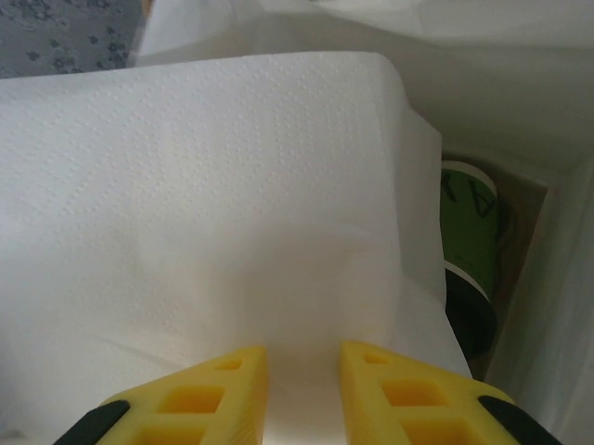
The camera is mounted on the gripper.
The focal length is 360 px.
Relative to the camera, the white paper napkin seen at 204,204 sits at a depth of 85 mm.
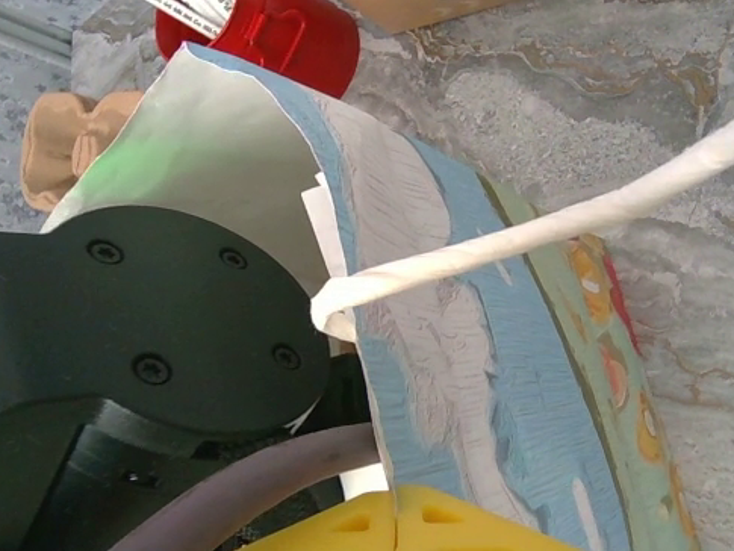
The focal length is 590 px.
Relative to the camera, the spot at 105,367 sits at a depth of 91 mm.
